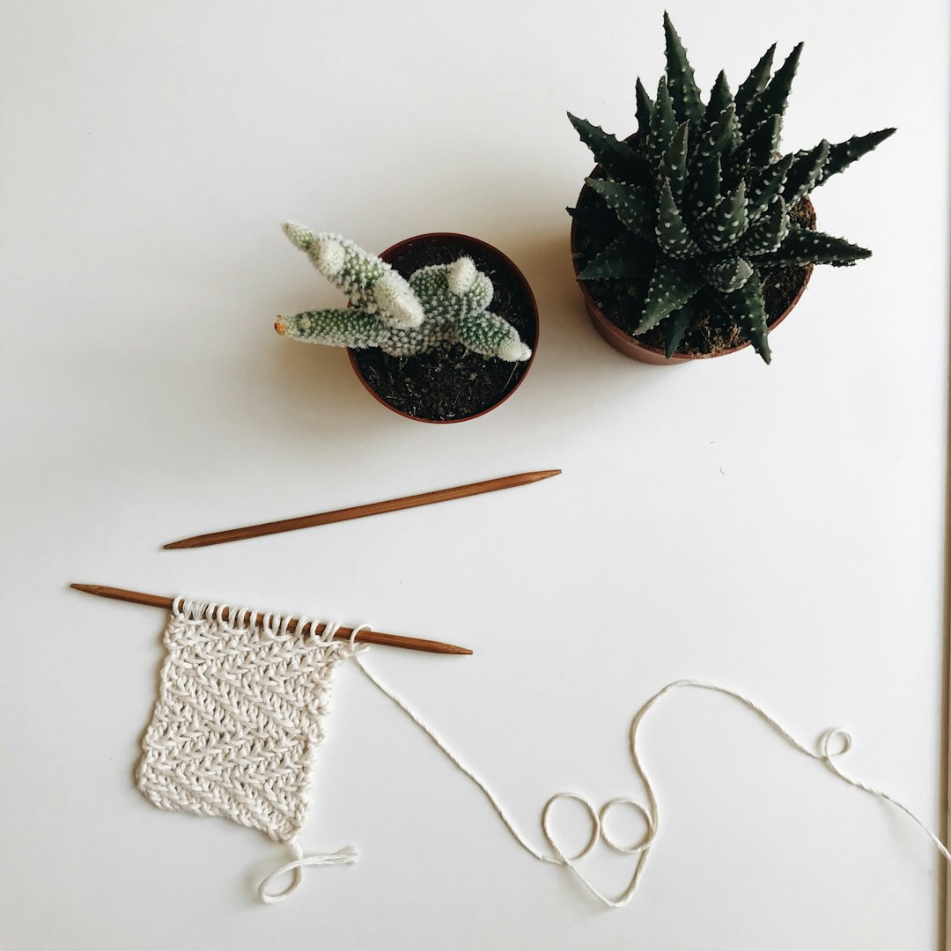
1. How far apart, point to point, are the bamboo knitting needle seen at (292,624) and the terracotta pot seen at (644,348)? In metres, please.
Around 0.162 metres
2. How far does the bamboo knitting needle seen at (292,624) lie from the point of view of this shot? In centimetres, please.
Around 41.8 centimetres
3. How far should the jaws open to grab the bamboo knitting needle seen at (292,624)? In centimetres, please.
Around 0.4 centimetres
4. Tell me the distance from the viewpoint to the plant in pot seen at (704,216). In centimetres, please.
Around 33.4 centimetres
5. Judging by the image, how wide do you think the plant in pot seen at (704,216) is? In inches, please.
Around 4.2 inches
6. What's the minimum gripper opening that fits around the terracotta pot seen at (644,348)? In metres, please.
Around 0.069 metres
